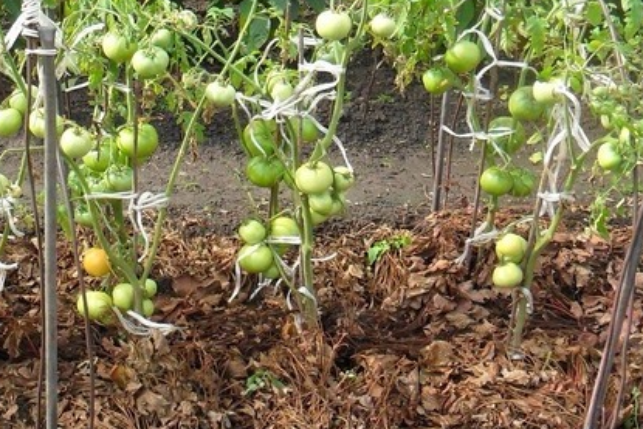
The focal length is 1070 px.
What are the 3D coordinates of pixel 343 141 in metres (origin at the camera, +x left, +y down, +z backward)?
(-0.08, -0.28, -4.13)

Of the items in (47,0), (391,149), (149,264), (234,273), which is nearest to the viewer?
(47,0)

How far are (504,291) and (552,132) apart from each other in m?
0.59

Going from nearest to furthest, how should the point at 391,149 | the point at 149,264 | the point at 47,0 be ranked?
1. the point at 47,0
2. the point at 149,264
3. the point at 391,149

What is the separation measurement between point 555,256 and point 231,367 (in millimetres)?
996

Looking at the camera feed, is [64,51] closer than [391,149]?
Yes

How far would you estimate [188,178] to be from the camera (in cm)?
379

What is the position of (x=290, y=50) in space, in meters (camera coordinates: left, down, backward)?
(0.07, -0.38, -2.44)

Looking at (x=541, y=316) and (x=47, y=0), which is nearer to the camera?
(x=47, y=0)

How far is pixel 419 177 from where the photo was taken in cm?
386

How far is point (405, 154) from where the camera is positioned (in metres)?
4.05

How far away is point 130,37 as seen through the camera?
2.02 meters

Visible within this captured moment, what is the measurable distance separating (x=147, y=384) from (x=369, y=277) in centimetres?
76

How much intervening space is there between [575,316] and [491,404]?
0.50 m

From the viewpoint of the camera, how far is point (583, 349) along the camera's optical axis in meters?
2.59

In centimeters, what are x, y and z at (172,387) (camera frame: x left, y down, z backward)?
(33, 39, -238)

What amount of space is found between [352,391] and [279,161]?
561mm

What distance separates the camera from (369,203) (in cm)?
351

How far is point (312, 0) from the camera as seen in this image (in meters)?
3.78

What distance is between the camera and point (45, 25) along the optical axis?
1630mm

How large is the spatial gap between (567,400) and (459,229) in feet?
2.33

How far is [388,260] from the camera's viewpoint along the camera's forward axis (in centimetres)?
291

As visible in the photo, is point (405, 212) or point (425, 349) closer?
point (425, 349)
